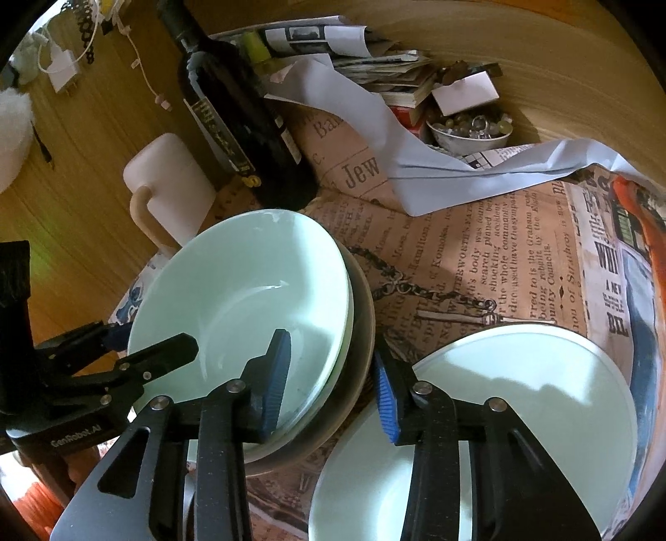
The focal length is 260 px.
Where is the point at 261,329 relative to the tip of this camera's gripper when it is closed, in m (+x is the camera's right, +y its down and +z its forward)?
(-0.044, 0.000, 0.035)

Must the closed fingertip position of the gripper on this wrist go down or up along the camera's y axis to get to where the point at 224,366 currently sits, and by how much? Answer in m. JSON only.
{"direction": "down", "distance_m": 0.026}

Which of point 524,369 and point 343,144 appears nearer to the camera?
point 524,369

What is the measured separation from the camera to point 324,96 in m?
0.21

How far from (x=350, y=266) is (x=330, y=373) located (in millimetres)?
55

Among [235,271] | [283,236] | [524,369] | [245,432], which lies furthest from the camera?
[235,271]

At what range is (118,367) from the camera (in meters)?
0.09

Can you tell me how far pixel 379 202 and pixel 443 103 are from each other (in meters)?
0.14

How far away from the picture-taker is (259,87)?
0.622 feet

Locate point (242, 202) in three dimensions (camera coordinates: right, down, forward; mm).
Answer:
(-106, -92, 306)

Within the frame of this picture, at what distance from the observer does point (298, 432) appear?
0.08 metres

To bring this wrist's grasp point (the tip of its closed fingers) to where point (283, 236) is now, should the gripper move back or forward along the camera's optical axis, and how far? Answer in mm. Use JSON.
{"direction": "forward", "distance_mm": 26}

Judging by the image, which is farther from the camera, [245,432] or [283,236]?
[283,236]

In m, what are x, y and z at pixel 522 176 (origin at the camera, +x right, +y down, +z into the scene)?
(0.207, -0.104, 0.197)

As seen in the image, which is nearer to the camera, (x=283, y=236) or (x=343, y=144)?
(x=283, y=236)

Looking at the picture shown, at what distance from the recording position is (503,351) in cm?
10.4

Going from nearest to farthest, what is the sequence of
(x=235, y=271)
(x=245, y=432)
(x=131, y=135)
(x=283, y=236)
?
(x=245, y=432), (x=283, y=236), (x=235, y=271), (x=131, y=135)

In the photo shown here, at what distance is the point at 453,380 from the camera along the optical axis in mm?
109

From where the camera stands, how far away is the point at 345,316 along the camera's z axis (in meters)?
0.10

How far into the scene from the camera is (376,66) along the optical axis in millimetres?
185

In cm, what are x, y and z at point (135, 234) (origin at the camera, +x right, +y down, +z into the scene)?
(-25.0, -5.4, 26.8)

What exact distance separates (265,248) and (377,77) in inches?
7.82

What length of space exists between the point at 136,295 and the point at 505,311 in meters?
0.37

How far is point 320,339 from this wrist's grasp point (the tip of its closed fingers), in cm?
1.3

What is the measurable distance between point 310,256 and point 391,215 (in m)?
0.11

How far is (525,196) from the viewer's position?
189 millimetres

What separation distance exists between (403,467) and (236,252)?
0.17 metres
